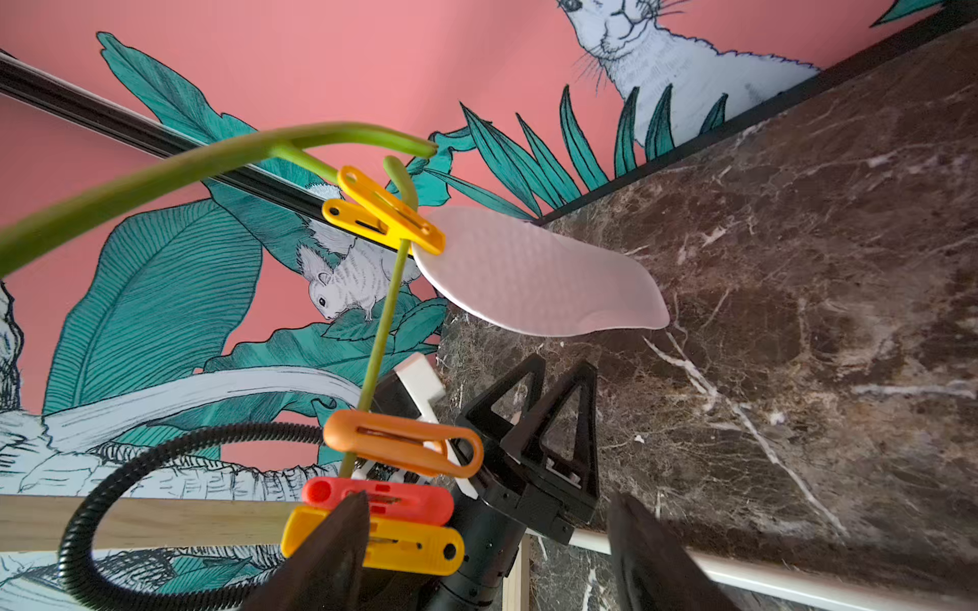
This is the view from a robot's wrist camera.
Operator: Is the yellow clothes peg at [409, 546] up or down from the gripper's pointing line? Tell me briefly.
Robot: It's down in the gripper's frame.
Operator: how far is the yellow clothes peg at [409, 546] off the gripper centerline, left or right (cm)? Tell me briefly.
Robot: Maybe 2.6 cm left.
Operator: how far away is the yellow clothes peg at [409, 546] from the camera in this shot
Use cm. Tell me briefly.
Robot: The yellow clothes peg at [409, 546] sits about 11.7 cm away.
